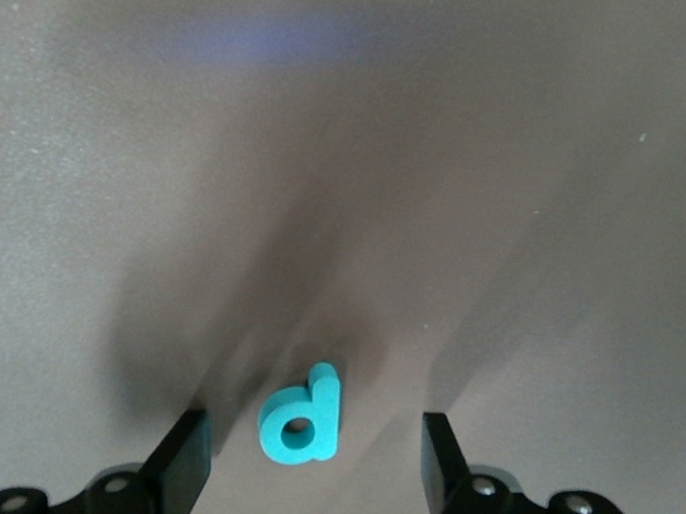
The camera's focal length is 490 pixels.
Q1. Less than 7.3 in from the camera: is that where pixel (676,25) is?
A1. yep

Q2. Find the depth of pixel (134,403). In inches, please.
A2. 5.7 in

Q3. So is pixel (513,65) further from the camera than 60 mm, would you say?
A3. yep

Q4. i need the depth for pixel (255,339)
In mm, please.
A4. 145 mm

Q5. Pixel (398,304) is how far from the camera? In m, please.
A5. 0.151 m

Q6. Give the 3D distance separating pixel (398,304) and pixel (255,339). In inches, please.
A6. 1.7 in

